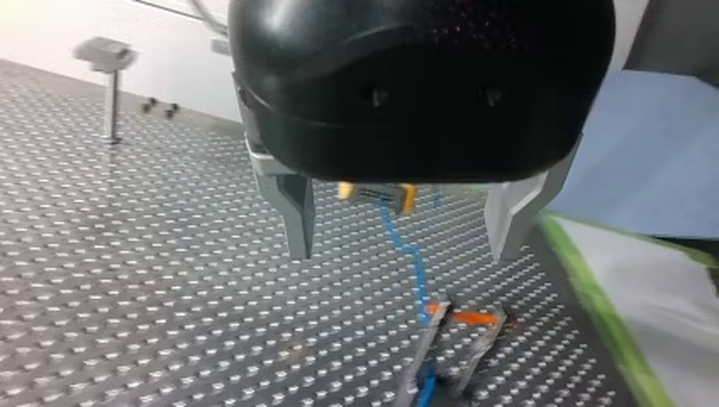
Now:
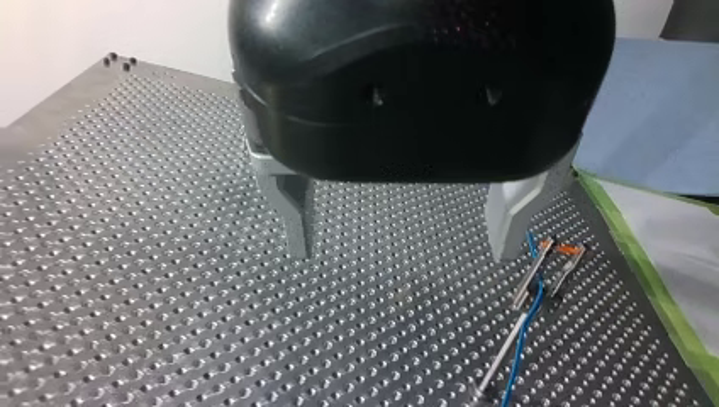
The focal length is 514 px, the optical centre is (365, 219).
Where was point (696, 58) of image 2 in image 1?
[663, 89]
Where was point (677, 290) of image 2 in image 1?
[656, 356]
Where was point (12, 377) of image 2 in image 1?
out of view
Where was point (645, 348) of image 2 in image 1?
out of view
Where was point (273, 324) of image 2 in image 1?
out of view
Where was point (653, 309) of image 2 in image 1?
[625, 382]
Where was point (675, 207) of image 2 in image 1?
[648, 251]
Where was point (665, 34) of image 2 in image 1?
[629, 67]
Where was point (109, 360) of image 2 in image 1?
out of view
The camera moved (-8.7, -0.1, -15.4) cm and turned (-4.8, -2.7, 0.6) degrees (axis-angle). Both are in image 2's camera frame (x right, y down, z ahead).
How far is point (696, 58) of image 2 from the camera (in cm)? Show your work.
Match in image 1: (663, 89)
Lens distortion: small
Without the rotation = (663, 89) rotated by (4.8, 2.7, -0.6) degrees = (703, 34)
Parallax in y = 34 - 58 = -24 px
Pixels from centre = 34 - 219 = -185 px
Depth = (focal length * move down - pixels from centre * move ahead) / parallax = (514 * (-0.1) - (-185) * (-15.4)) / (-24) = (-51.4 - 2849) / (-24) = -2900.4 / (-24) = 120.9 cm
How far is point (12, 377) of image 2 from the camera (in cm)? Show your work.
Match in image 1: out of view, so can't triangulate
Estimated depth ~ 35.6 cm
